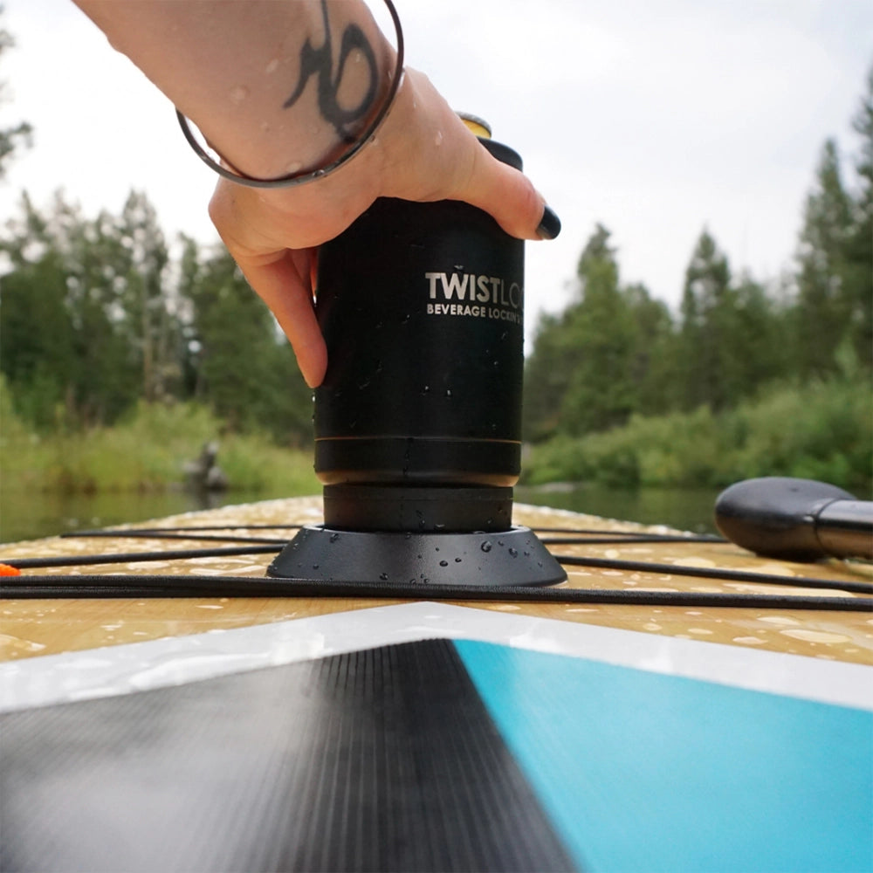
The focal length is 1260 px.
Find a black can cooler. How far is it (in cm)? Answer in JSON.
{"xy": [422, 352], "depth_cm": 46.0}
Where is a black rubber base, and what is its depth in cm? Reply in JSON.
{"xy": [419, 559], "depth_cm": 46.0}
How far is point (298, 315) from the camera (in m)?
0.470
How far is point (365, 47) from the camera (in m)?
0.383
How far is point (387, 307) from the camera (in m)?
0.463
